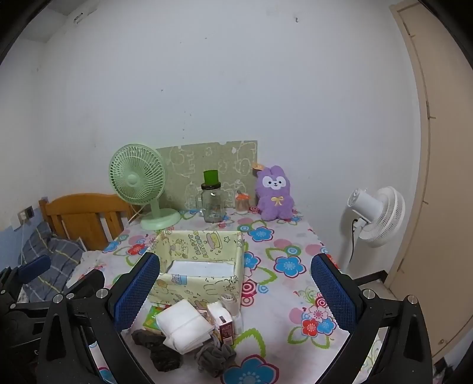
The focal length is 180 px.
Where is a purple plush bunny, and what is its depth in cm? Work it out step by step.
Position in the image: (276, 203)
Opposite edges: (257, 195), (289, 191)
Apparent size = √((289 − 257)² + (195 − 191)²) = 32 px
Actual size ≈ 12.2 cm
Depth = focal length × actual size / apparent size = 180 × 12.2 / 32 = 68.6 cm
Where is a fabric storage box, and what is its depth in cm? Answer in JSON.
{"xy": [202, 248], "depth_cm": 41.8}
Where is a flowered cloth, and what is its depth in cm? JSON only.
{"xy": [291, 338], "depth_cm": 23.4}
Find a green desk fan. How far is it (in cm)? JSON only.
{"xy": [137, 172], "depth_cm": 51.2}
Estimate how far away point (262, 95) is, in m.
0.634
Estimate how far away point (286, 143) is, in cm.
70.5
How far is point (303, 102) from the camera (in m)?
0.641
